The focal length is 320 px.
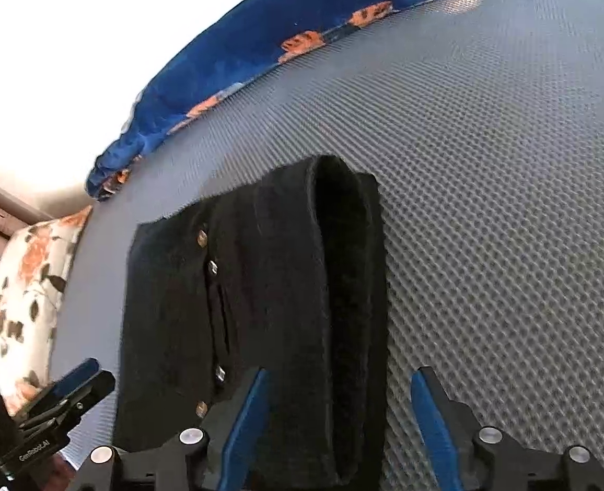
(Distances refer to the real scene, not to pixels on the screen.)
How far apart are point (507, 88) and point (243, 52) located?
1.114 feet

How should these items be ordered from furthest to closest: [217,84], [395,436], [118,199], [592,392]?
[118,199]
[217,84]
[395,436]
[592,392]

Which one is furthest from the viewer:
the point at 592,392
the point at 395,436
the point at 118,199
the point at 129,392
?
the point at 118,199

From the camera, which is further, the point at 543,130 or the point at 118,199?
the point at 118,199

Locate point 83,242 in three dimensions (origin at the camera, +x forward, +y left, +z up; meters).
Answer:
(0.664, 0.543, 0.027)

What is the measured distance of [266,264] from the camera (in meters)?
0.169

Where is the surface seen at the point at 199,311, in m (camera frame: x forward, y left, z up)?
(0.211, 0.071, -0.043)

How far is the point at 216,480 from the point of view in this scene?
0.059 meters

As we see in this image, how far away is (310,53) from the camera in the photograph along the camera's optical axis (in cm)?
38.6

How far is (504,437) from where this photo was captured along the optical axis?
61 mm

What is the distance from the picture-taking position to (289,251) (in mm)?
159

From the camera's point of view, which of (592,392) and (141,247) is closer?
(592,392)

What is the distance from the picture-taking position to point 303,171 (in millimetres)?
158

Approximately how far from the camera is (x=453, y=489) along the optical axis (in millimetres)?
54

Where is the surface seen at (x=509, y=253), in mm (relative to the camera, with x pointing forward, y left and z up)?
(147, -111, -1)

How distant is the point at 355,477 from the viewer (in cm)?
12.7

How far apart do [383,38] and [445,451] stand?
1.294ft

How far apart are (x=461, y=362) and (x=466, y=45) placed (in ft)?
0.955

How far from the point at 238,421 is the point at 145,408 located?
0.199 metres

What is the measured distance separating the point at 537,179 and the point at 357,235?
0.388ft

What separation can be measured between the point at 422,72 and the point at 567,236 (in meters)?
0.200

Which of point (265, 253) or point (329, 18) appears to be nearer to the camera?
point (265, 253)

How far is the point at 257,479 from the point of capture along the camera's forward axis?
14.4 cm
